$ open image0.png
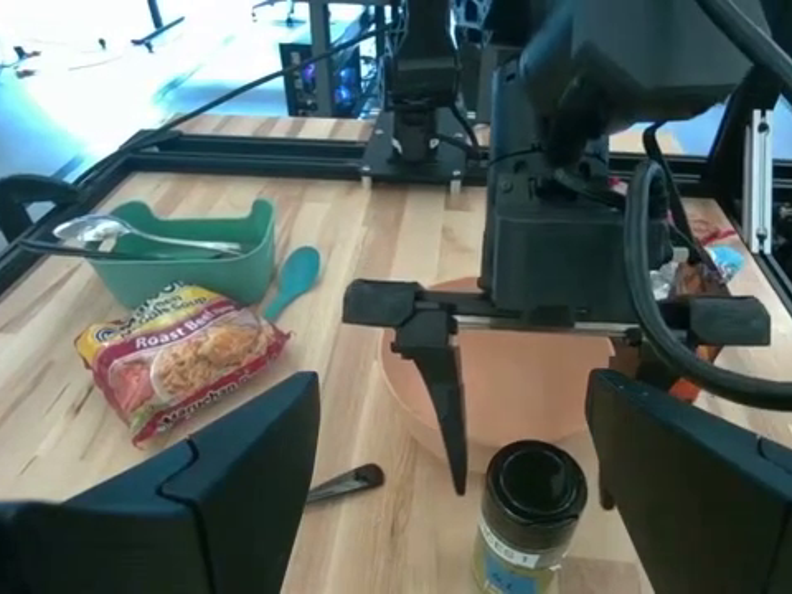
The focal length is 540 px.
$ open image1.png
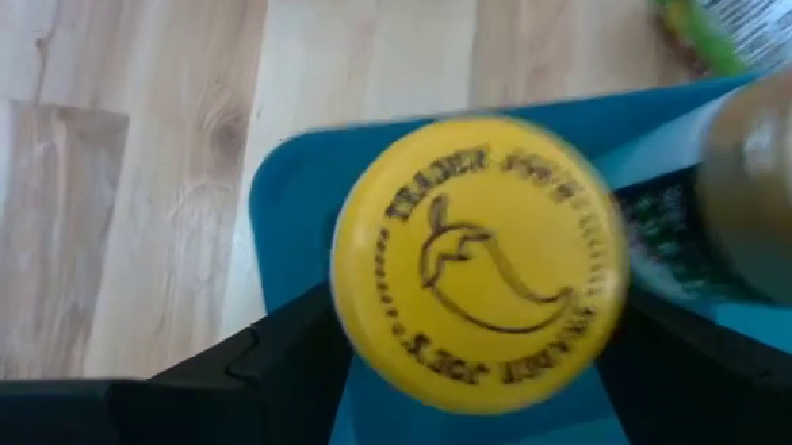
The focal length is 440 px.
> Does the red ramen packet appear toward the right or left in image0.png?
left
